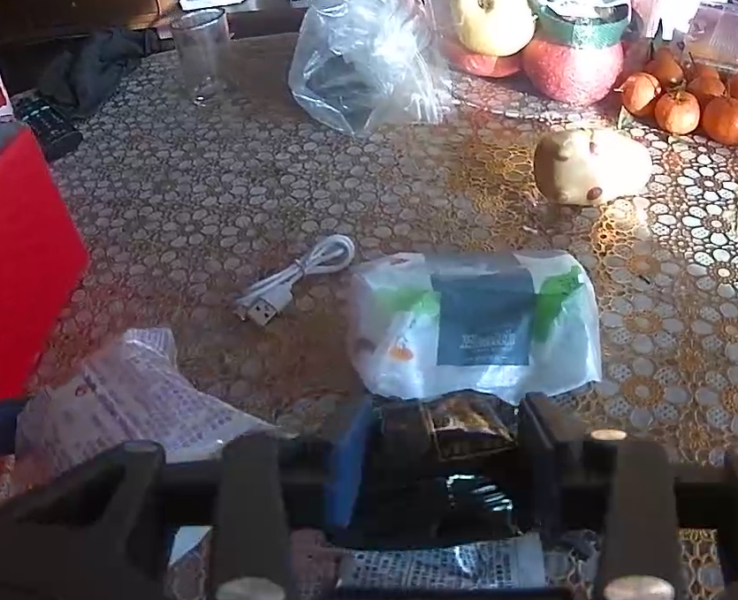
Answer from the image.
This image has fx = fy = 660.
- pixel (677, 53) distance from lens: 48cm.
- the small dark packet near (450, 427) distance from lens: 13cm.
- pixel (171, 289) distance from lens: 40cm.
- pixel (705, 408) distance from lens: 28cm.
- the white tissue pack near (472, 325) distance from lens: 30cm.
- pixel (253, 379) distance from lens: 34cm.
